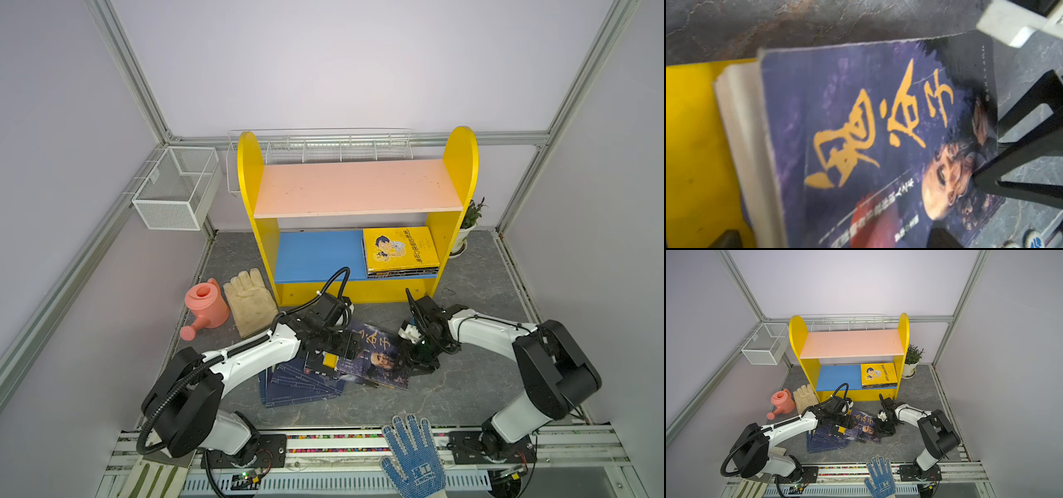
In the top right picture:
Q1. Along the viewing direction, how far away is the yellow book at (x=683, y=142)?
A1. 78 mm

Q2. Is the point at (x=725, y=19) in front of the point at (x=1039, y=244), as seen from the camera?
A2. yes

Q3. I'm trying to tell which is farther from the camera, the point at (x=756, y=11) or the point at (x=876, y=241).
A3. the point at (x=756, y=11)

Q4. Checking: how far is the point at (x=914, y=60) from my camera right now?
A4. 135 mm

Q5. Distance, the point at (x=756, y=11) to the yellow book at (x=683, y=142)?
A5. 96 mm

